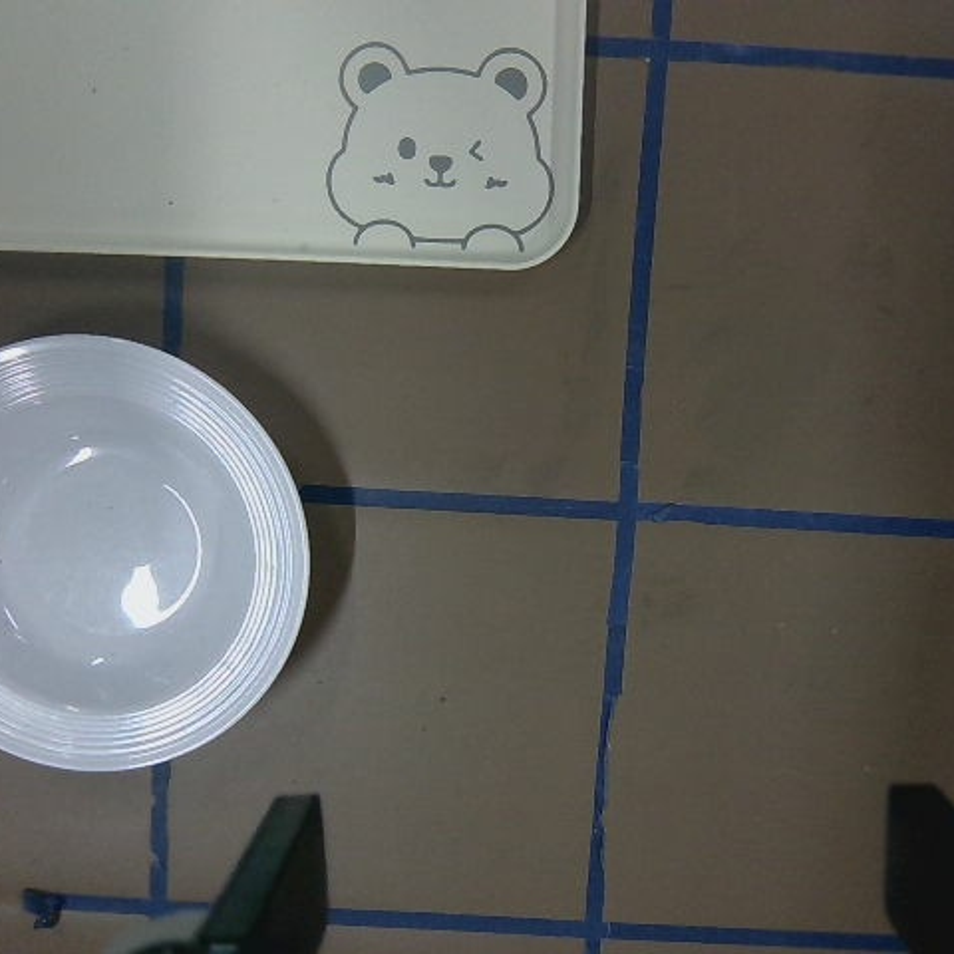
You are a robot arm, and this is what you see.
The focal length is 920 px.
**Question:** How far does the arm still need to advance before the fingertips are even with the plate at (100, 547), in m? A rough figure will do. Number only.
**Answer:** 0.33

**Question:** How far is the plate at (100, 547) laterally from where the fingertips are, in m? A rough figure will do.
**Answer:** left by 0.24

